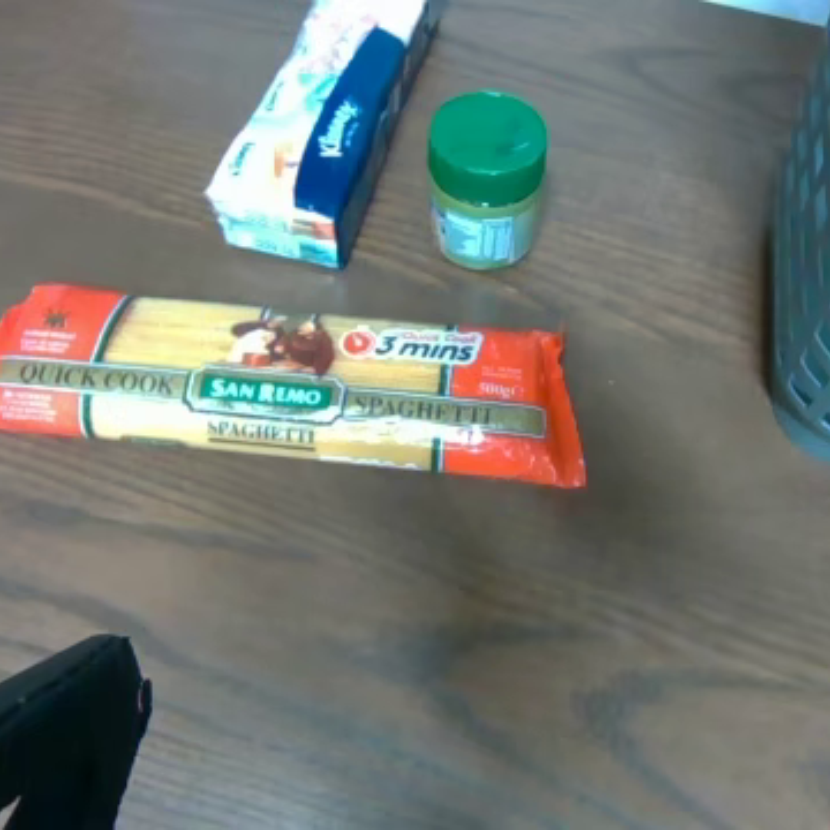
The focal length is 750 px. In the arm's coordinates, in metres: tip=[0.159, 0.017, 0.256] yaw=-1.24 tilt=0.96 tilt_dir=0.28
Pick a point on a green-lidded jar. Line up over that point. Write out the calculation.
Green-lidded jar: pixel (487, 134)
Spot straight below the gripper: (451, 784)
Offset right in the image ≈ 0.006 m
Offset up in the image ≈ 0.313 m
Image right, in the arm's axes = (cos(yaw), sin(yaw)) = (cos(-1.24), sin(-1.24)) = (0.325, -0.946)
Image up, in the arm's axes = (-sin(yaw), cos(yaw)) = (0.946, 0.325)
Move = offset right × image right + offset up × image up = 0.006 × (0.325, -0.946) + 0.313 × (0.946, 0.325) = (0.298, 0.096) m
Target = tip + move = (0.159, 0.017) + (0.298, 0.096) = (0.457, 0.113) m
Distance to move = √(0.298² + 0.096²) = 0.313 m
Lined up to begin with (within 0.02 m)? 0.313 ≥ 0.02, so no
